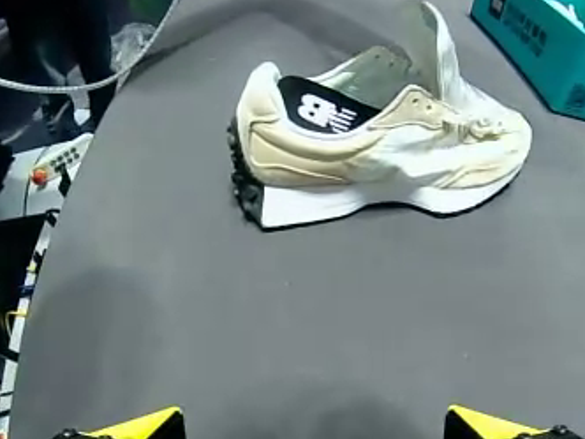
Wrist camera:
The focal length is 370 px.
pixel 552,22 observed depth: 39 cm
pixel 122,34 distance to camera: 230 cm
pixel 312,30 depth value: 55 cm
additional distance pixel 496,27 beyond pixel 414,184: 27 cm
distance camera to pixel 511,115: 31 cm
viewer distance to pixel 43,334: 25 cm
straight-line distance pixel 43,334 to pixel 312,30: 54 cm
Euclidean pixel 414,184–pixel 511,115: 14 cm
